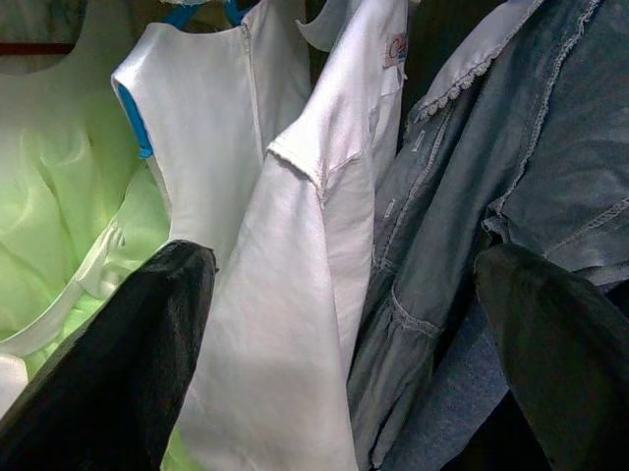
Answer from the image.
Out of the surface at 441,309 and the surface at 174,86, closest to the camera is the surface at 174,86.
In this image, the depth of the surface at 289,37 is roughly 334 millimetres.
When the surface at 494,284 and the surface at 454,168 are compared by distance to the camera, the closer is the surface at 494,284.
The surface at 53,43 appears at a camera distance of 268 millimetres.
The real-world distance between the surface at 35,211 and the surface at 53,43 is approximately 119 millimetres.
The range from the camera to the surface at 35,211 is 241 millimetres.
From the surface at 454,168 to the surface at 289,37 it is 176 millimetres.
